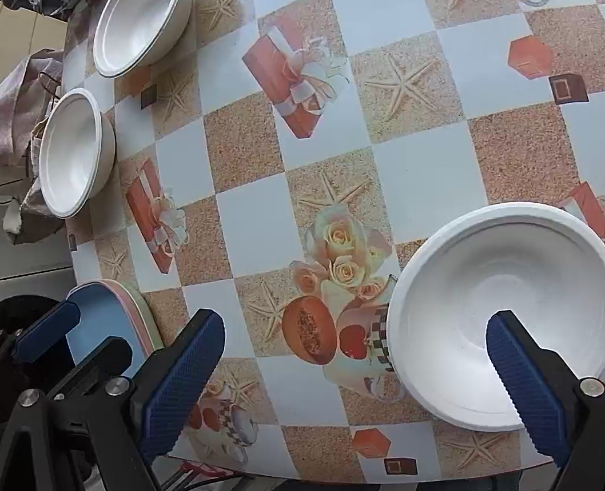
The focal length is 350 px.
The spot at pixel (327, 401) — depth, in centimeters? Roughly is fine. 25 cm
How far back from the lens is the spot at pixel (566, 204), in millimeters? 169 mm
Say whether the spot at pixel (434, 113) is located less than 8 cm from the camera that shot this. no
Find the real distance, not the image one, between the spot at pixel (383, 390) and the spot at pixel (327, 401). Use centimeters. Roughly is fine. 5 cm
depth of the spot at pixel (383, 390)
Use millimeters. 233 mm
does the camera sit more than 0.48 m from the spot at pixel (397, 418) no
